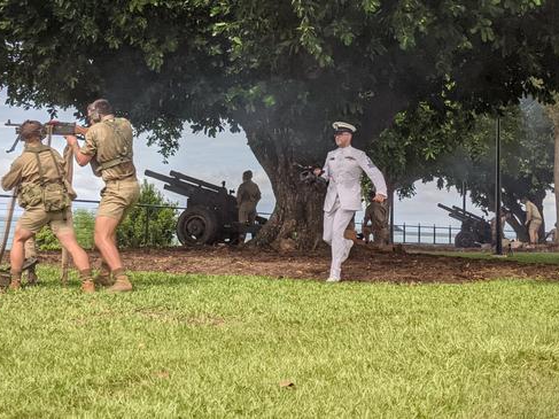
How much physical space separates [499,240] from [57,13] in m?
15.2

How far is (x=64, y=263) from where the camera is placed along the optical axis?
9.28m

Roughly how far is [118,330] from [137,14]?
9131mm

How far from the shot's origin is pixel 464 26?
12.7 meters

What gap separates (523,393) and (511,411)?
40 cm

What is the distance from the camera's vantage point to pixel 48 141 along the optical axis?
880 centimetres

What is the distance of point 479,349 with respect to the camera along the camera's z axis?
5212 millimetres

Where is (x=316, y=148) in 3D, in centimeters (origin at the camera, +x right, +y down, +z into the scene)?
(80, -133, 1683)

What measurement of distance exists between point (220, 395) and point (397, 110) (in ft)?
46.6

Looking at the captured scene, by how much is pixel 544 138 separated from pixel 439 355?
3922 cm

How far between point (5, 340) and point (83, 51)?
35.4 ft

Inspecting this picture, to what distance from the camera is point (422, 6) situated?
11227 millimetres

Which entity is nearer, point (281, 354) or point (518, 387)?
point (518, 387)

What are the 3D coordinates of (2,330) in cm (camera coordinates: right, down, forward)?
(-214, 93, 592)

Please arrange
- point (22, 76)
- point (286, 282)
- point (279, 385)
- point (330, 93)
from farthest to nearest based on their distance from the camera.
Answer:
point (22, 76)
point (330, 93)
point (286, 282)
point (279, 385)

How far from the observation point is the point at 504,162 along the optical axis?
3660 centimetres

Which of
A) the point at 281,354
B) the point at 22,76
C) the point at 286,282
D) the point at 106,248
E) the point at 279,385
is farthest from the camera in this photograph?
the point at 22,76

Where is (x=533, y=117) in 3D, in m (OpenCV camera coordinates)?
(13.77, -4.99, 42.13)

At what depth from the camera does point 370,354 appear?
5.05 meters

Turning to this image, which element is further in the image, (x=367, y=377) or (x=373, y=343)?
(x=373, y=343)

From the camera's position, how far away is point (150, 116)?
1787 cm

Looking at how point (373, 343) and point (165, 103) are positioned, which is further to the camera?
point (165, 103)

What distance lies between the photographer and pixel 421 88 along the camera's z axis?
17.6 meters
